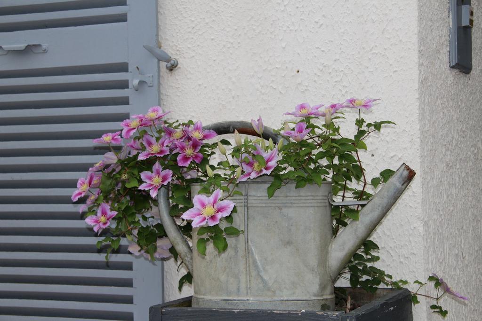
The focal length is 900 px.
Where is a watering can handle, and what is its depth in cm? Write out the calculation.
Pixel: (164, 191)
Opposite edges: (170, 239), (245, 122)
Size in pixels = sqrt((245 - 170)^2 + (239 - 122)^2) = 139 px
Actual size ≈ 27.7 cm
Depth = focal length * actual size / size in pixels = 900 * 27.7 / 139 = 179.4 cm
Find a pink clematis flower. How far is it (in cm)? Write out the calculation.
Pixel: (208, 209)
Opposite edges: (182, 218), (233, 201)
Size in pixels = sqrt((233 - 182)^2 + (218 - 201)^2) = 54 px
Actual size ≈ 9.6 cm
Depth = focal length * actual size / size in pixels = 900 * 9.6 / 54 = 160.0 cm
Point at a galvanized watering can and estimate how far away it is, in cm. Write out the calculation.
Pixel: (277, 243)
Opposite edges: (188, 270), (413, 177)
Size in pixels = sqrt((413 - 188)^2 + (270 - 177)^2) = 243 px
Actual size ≈ 44.8 cm
Depth = focal length * actual size / size in pixels = 900 * 44.8 / 243 = 165.9 cm
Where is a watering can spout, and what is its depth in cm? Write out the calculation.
Pixel: (367, 221)
Opposite edges: (328, 271), (409, 168)
Size in pixels = sqrt((409 - 328)^2 + (271 - 168)^2) = 131 px
Actual size ≈ 24.4 cm
Depth = focal length * actual size / size in pixels = 900 * 24.4 / 131 = 167.6 cm
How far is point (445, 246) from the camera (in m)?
2.00
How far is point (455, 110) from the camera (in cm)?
209.7
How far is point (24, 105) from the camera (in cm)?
228.8
